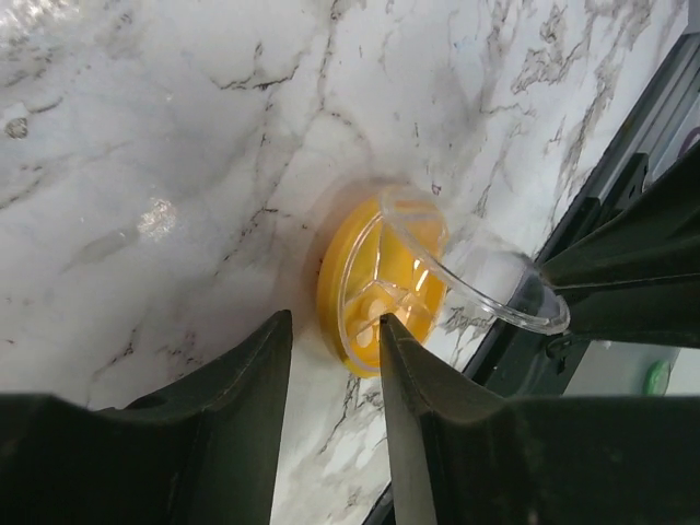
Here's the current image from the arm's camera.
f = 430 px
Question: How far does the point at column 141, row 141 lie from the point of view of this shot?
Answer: 11.1 centimetres

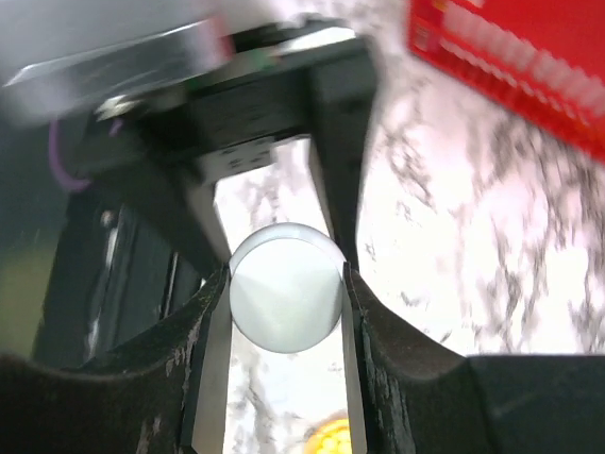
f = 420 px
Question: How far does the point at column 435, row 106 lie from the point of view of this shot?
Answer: 45.2 centimetres

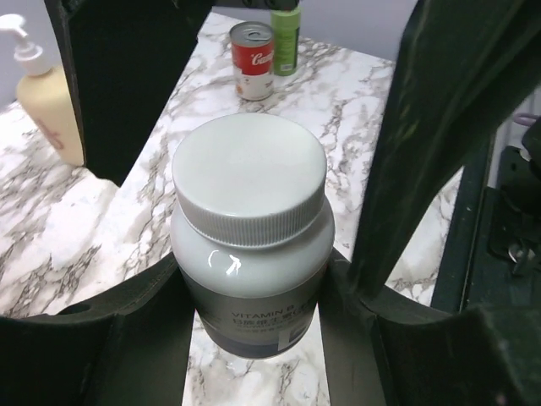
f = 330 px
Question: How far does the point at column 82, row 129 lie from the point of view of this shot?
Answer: 9.9 centimetres

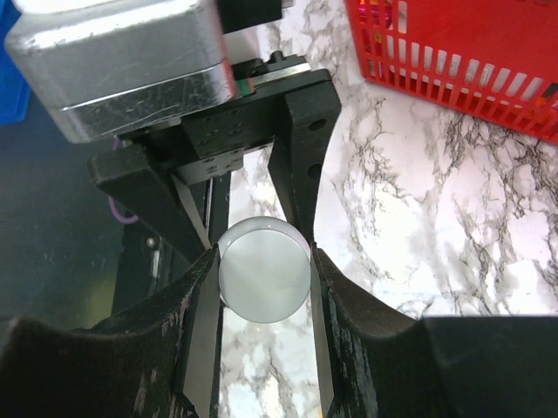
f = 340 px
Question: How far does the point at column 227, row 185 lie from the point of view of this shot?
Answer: 48.5 centimetres

